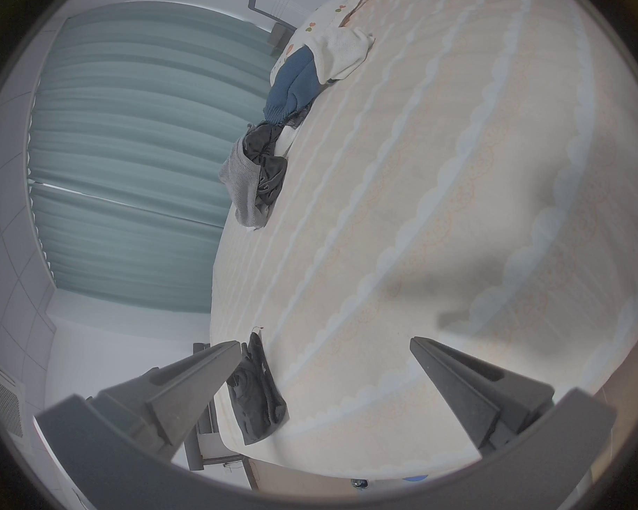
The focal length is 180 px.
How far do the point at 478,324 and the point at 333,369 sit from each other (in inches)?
5.52

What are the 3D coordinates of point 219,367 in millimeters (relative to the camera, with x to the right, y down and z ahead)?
(-47, 53, 70)

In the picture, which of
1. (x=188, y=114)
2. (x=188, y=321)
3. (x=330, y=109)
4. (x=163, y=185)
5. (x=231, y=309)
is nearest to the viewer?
(x=330, y=109)

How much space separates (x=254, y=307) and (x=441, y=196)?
0.40 meters

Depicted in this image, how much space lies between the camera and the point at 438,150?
0.11m

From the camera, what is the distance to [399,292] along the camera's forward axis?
0.424ft

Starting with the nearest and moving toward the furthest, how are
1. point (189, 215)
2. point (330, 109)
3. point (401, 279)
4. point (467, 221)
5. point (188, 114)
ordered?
1. point (467, 221)
2. point (401, 279)
3. point (330, 109)
4. point (188, 114)
5. point (189, 215)

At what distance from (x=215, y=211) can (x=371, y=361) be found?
176.8 cm

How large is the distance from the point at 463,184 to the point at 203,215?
1838mm

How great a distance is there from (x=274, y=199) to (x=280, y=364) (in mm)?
330

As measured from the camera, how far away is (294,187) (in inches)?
12.54

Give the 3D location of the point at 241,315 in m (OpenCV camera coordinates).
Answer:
(-0.214, 0.169, 0.468)

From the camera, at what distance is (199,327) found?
2.23 m

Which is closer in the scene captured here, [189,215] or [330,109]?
[330,109]

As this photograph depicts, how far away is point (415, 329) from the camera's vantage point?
11.2cm

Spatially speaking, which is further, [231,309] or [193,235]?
[193,235]

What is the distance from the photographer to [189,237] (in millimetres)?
1568

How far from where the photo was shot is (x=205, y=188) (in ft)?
4.40

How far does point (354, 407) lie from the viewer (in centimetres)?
13.5

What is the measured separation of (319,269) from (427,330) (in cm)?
13.8

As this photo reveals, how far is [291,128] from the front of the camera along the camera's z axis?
1.280 ft

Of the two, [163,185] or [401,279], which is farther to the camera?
[163,185]

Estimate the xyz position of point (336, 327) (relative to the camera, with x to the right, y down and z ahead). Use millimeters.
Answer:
(18, 74, 176)
